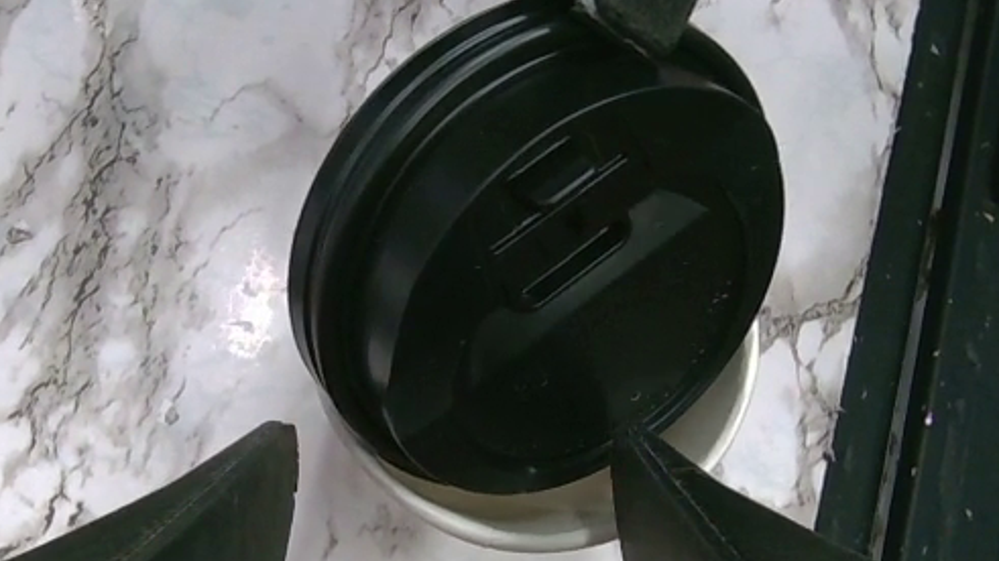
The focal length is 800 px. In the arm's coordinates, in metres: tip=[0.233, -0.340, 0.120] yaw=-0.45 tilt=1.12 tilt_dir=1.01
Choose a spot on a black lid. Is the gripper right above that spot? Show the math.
Black lid: pixel (542, 226)
Where the gripper would land: (451, 443)
Error right in the image ≈ 0.008 m
Error up in the image ≈ 0.028 m
Image right, in the arm's axes = (cos(yaw), sin(yaw)) = (cos(-0.45), sin(-0.45)) = (0.900, -0.435)
Image up, in the arm's axes = (-sin(yaw), cos(yaw)) = (0.435, 0.900)
Move = error right × image right + error up × image up = 0.008 × (0.900, -0.435) + 0.028 × (0.435, 0.900) = (0.019, 0.022) m
Target = tip + move = (0.233, -0.340) + (0.019, 0.022) = (0.252, -0.318) m
Length of the move = √(0.019² + 0.022²) = 0.029 m
Lined up (within 0.02 m)? 0.029 ≥ 0.02, so no
